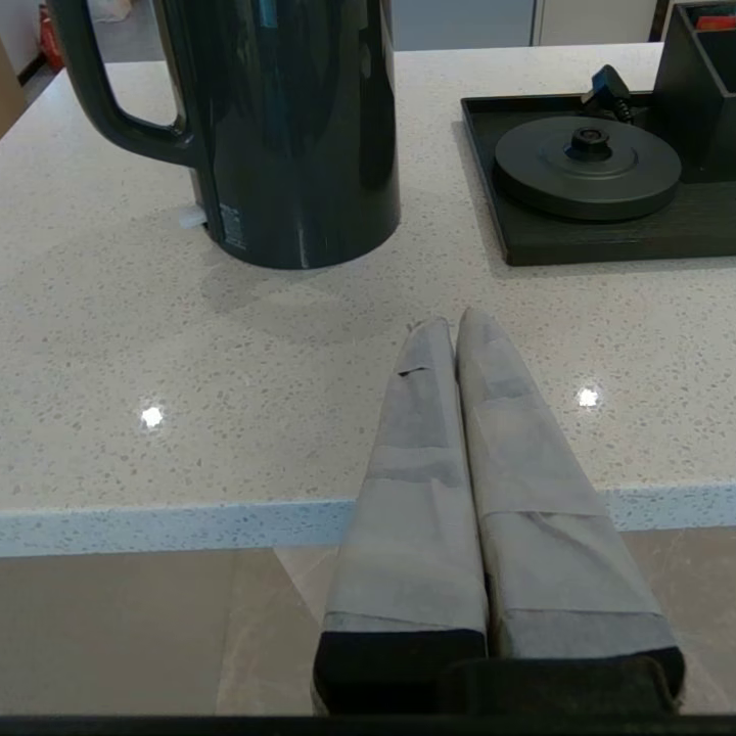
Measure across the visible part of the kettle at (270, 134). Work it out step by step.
True span ≈ 16.8 cm
Endpoints: (102, 134), (396, 134)
Span in pixels = 396 − 102 = 294 px
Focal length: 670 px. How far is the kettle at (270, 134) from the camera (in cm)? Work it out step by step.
Depth = focal length × true span ÷ span in pixels = 670 × 16.8 ÷ 294 = 38.3 cm
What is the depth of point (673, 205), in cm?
48.5
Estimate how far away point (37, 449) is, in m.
0.340
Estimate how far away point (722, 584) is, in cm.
118.3
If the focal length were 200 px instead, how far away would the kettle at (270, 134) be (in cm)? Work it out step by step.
Depth = focal length × true span ÷ span in pixels = 200 × 16.8 ÷ 294 = 11.4 cm
